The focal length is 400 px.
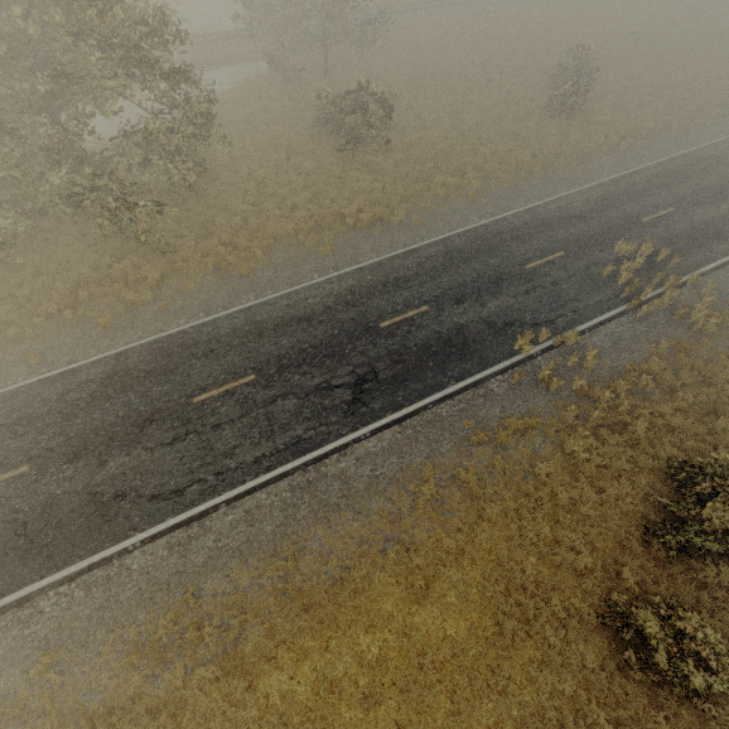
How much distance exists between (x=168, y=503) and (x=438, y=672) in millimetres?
8582

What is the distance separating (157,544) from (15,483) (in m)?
4.96

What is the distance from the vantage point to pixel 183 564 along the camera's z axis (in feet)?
36.6

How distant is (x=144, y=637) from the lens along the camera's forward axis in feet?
32.8

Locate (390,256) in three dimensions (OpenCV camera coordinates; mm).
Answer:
(1158, -4961, 18483)

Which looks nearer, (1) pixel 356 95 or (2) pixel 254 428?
(2) pixel 254 428

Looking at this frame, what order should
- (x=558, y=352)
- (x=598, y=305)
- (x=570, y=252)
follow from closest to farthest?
(x=558, y=352)
(x=598, y=305)
(x=570, y=252)

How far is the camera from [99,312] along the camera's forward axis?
646 inches

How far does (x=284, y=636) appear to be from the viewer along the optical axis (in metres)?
10.4

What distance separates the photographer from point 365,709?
9694mm

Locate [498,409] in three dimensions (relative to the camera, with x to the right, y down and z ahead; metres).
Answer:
(4.65, 1.54, 14.24)

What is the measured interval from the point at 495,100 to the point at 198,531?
1261 inches

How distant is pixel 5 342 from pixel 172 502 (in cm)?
1035

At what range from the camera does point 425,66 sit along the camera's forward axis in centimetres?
3169

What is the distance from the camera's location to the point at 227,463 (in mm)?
12611

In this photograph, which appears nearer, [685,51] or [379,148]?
[379,148]

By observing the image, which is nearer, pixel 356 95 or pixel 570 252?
pixel 570 252

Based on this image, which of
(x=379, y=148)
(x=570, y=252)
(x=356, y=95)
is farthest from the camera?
(x=379, y=148)

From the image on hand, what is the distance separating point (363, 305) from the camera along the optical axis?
54.3ft

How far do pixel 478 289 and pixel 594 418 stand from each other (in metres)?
6.76

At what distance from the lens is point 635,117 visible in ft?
88.3

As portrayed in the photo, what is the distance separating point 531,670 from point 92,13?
72.8ft
